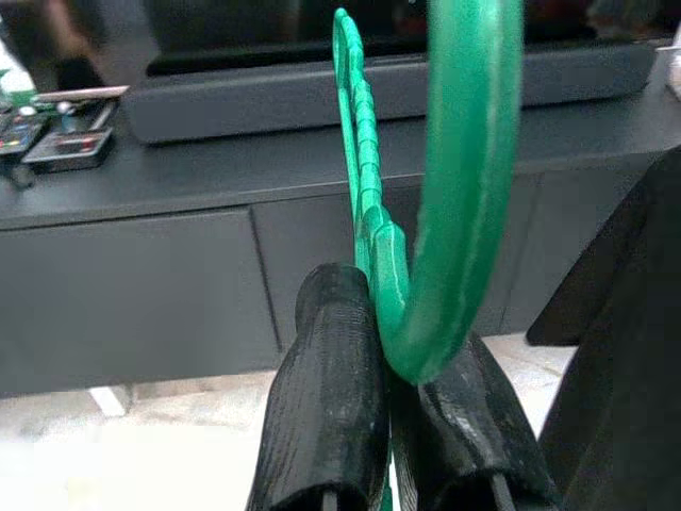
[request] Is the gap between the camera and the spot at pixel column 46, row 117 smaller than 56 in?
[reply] Yes
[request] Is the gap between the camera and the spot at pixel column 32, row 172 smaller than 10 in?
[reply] No
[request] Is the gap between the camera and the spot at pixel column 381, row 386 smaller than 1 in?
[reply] No
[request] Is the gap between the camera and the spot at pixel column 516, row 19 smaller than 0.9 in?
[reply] No
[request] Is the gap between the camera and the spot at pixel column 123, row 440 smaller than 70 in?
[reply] Yes
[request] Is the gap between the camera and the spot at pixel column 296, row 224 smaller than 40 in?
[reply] Yes
